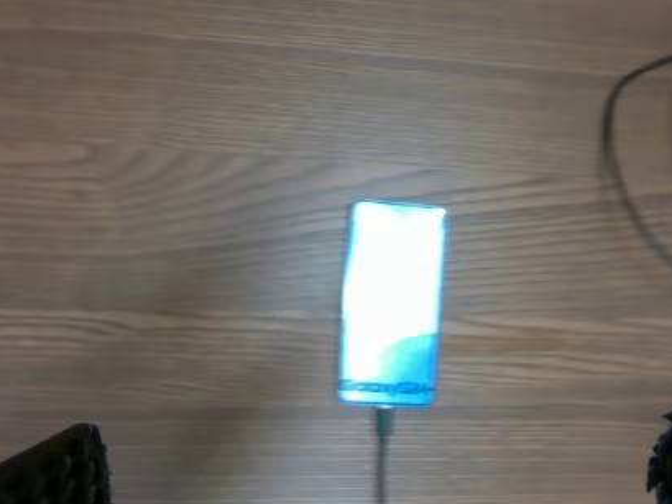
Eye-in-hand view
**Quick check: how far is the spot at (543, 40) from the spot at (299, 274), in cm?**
29.4 centimetres

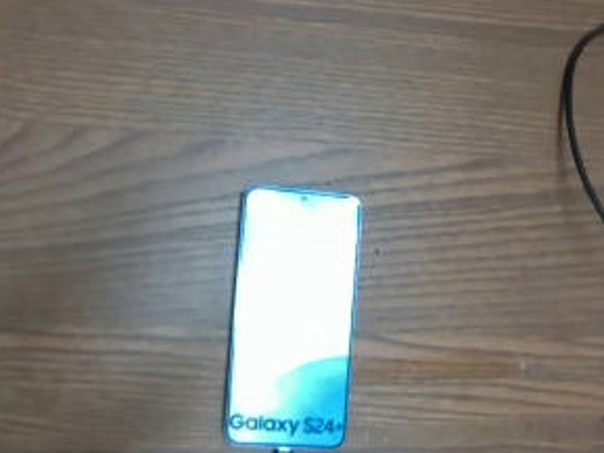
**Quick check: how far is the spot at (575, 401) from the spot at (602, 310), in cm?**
6.6 centimetres

